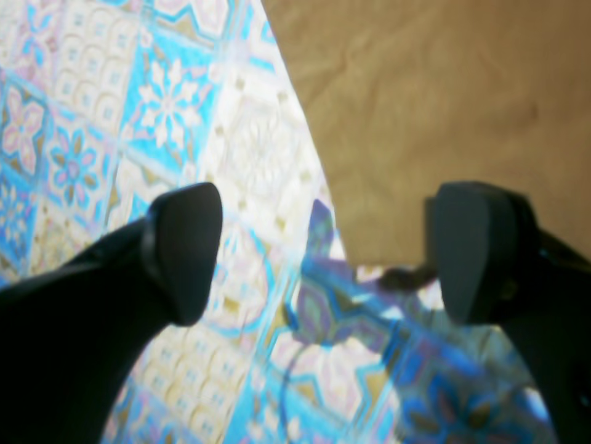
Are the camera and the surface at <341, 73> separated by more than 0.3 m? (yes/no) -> no
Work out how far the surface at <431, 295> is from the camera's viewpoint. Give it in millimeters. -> about 170 mm
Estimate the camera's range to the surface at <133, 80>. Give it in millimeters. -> about 280 mm
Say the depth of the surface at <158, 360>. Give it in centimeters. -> about 29.1 cm
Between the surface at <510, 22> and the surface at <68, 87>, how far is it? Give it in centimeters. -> about 35.0 cm
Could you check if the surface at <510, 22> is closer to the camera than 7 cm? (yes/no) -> no
